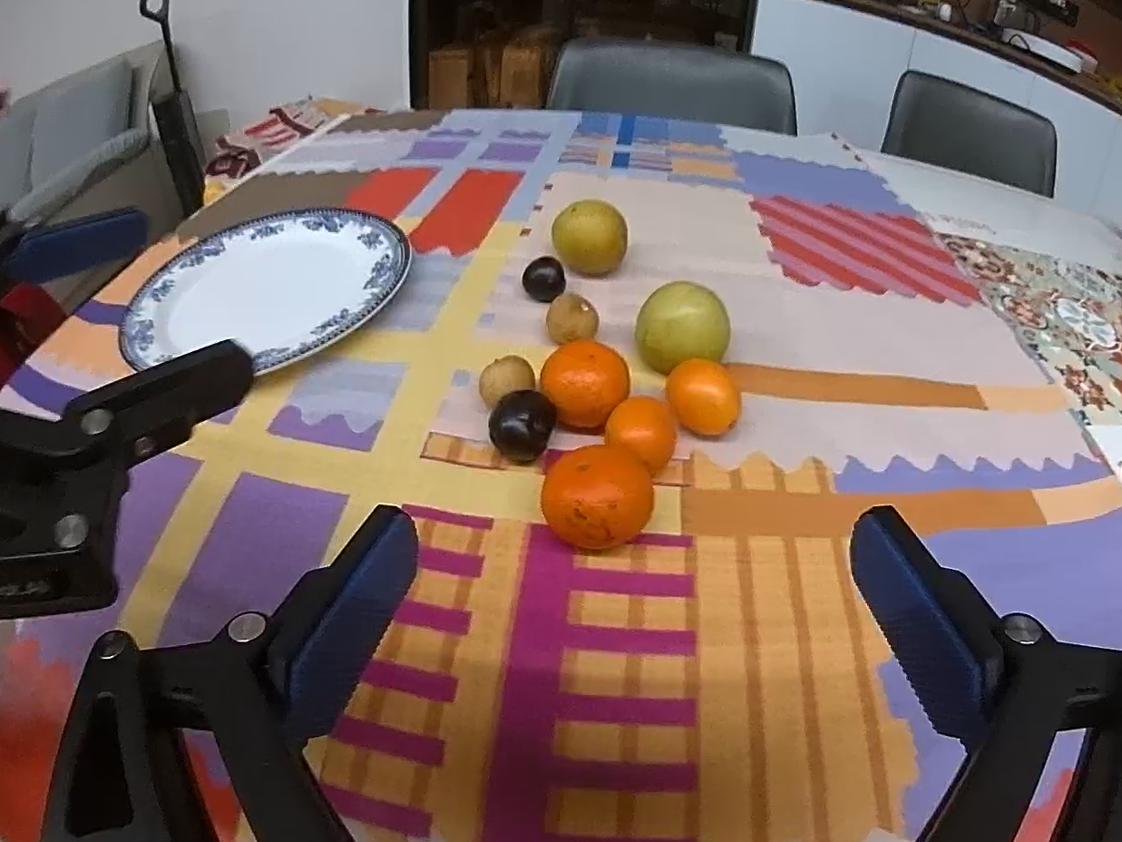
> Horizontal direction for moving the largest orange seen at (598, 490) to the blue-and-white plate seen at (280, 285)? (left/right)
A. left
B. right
A
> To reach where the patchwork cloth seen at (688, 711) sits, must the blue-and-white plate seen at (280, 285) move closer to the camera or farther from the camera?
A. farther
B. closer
B
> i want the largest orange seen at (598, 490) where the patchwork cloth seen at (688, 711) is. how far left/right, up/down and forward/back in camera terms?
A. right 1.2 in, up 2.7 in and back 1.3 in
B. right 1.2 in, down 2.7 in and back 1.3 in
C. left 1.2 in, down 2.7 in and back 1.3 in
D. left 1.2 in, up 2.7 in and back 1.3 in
B
